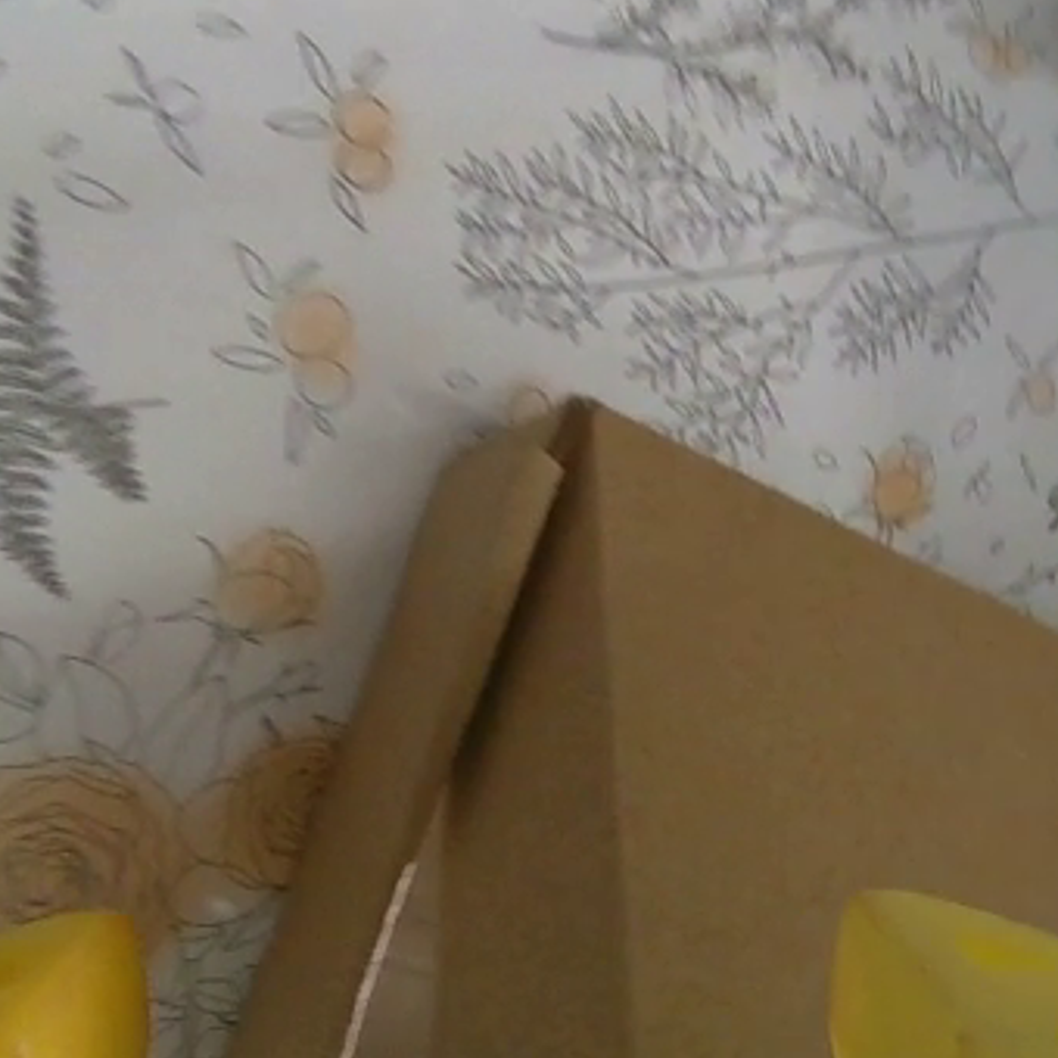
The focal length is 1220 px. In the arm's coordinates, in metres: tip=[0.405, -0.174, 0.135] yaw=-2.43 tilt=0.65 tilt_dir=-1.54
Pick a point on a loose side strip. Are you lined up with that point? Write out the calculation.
Loose side strip: at (362, 832)
Where the gripper would land if it went straight down: (186, 756)
Offset right in the image ~ 0.023 m
Offset up in the image ~ -0.010 m
Image right, in the arm's axes = (cos(yaw), sin(yaw)) = (cos(-2.43), sin(-2.43)) = (-0.757, -0.653)
Image up, in the arm's axes = (-sin(yaw), cos(yaw)) = (0.653, -0.757)
Move = offset right * image right + offset up * image up = 0.023 * (-0.757, -0.653) + (-0.010) * (0.653, -0.757) = (-0.024, -0.007) m
New position = tip + move = (0.405, -0.174) + (-0.024, -0.007) = (0.381, -0.181) m
Length of the move = sqrt((-0.024)**2 + (-0.007)**2) = 0.025 m
Lined up (within 0.02 m)? 0.025 >= 0.02, so no
